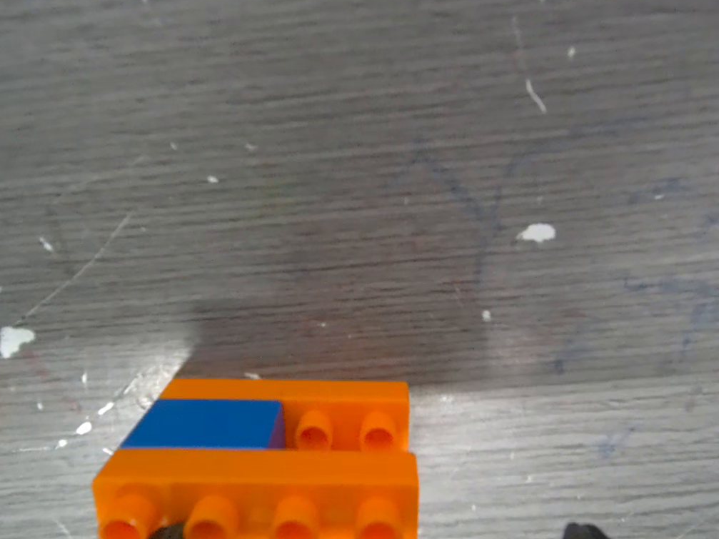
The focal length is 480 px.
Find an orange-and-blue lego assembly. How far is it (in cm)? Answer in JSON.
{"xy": [294, 510], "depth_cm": 8.5}
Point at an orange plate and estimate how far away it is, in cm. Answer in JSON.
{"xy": [151, 486], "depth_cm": 8.6}
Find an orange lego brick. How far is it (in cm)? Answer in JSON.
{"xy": [337, 415], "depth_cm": 11.0}
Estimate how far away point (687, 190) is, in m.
0.110
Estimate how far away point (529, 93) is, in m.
0.105
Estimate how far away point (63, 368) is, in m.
0.125
